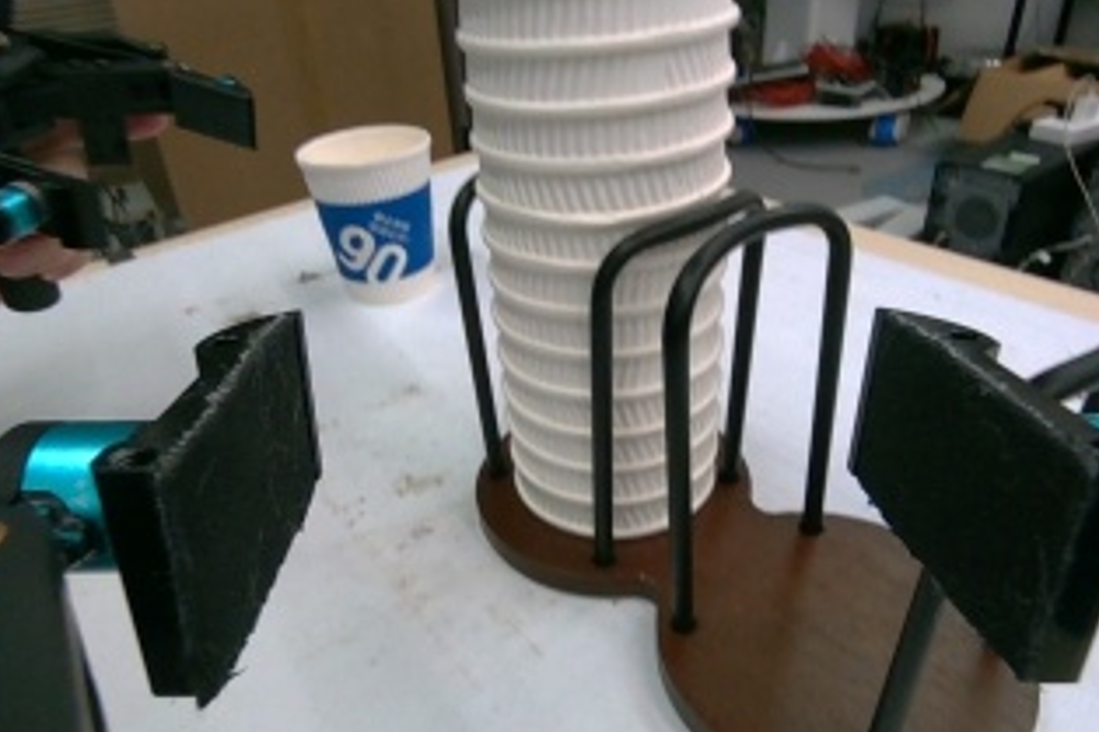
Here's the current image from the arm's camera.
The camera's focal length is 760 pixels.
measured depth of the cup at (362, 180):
42.7 centimetres
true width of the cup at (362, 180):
6.1 centimetres
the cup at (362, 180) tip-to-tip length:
11.5 centimetres
